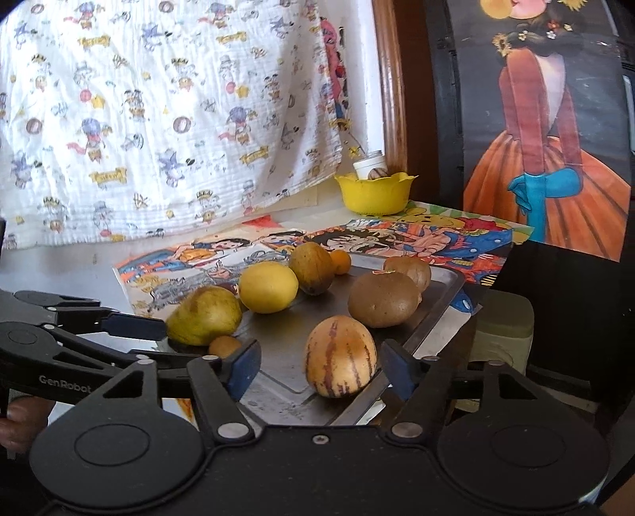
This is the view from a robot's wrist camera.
- What distance is the yellow bowl at (376, 194) from the camera at?
(a) 66.8 centimetres
(b) 138.4 centimetres
(c) 32.2 centimetres
(d) 287.0 centimetres
- a
- Depth reading at the printed cloth at (158, 118)?
(a) 94.0 centimetres
(b) 43.0 centimetres
(c) 205.6 centimetres
(d) 19.7 centimetres
- b
- Need the farther of the striped cream fruit at (341, 357) and the large yellow-green fruit at (205, 315) from the camera.
(a) the large yellow-green fruit
(b) the striped cream fruit
- a
- Quick one: depth of the metal tray at (285, 326)?
(a) 7.6 centimetres
(b) 18.2 centimetres
(c) 28.2 centimetres
(d) 11.7 centimetres
- c
- Depth reading at pixel (77, 377)?
(a) 4.9 centimetres
(b) 9.6 centimetres
- b
